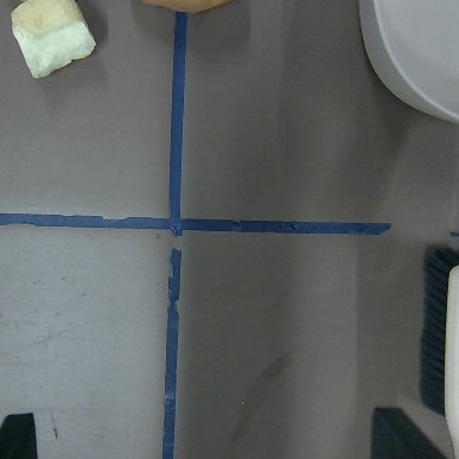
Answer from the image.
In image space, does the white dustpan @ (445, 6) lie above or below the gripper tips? The white dustpan @ (445, 6) appears above the gripper tips in the photo.
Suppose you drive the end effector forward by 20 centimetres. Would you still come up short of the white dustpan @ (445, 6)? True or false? true
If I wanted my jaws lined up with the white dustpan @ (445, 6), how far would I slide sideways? Just about 22.1 centimetres right.
